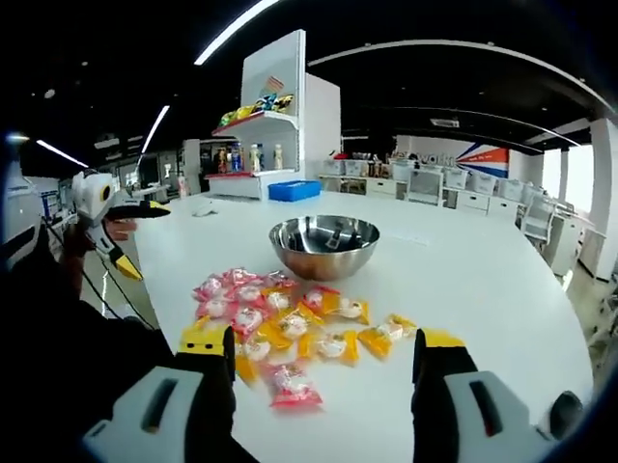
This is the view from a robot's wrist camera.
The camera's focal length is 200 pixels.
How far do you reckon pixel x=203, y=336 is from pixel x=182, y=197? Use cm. 177.9 centimeters
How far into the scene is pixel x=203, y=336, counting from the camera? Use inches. 3.0 inches
